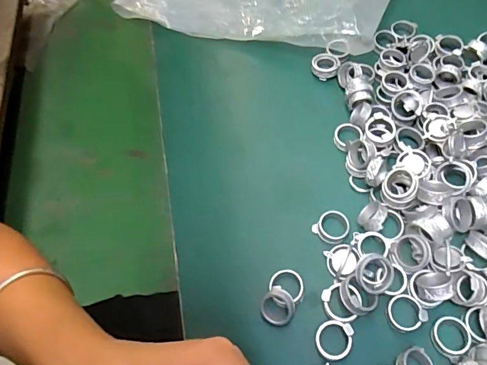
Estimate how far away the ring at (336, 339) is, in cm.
27.8
